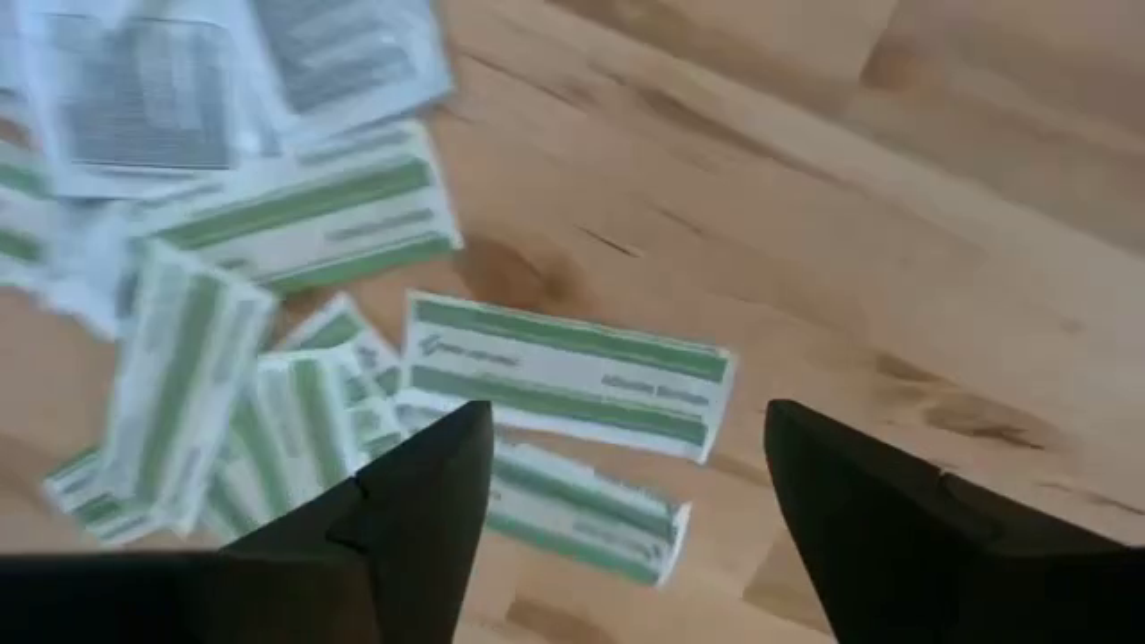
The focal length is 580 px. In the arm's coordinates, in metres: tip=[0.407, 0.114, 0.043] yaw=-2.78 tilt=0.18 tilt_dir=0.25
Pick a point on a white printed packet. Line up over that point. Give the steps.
White printed packet: pixel (578, 378)
Where the gripper would land: (655, 334)
Error right in the picture ≈ -0.021 m
Error up in the picture ≈ -0.013 m
Picture right, in the arm's axes = (cos(yaw), sin(yaw)) = (cos(-2.78), sin(-2.78)) = (-0.935, -0.354)
Picture up, in the arm's axes = (-sin(yaw), cos(yaw)) = (0.354, -0.935)
Move = error right × picture right + error up × picture up = -0.021 × (-0.935, -0.354) + (-0.013) × (0.354, -0.935) = (0.015, 0.020) m
New position = tip + move = (0.407, 0.114) + (0.015, 0.020) = (0.422, 0.134) m
Distance to move = √(0.015² + 0.020²) = 0.025 m
Lined up already (within 0.02 m)? 0.025 ≥ 0.02, so no
